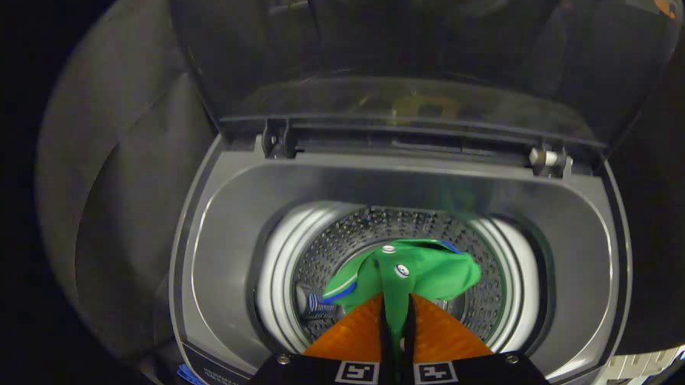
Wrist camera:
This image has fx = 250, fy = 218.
Comparing how far point (502, 326) and point (513, 214) are from the camera, the farther is point (513, 214).
Measured point to point, point (197, 259) and point (502, 326) are 27.4 cm apart.
Looking through the camera, point (368, 65) is about 14.9 cm away.
The estimated distance from point (270, 184) to point (368, 65) is 14.0 cm.
Point (394, 27) has a depth from the camera of 12.0 cm.
Of point (270, 184) and point (197, 259), the one farther from the camera is point (270, 184).
The distance between the lens and point (357, 106) is 18.0 cm.
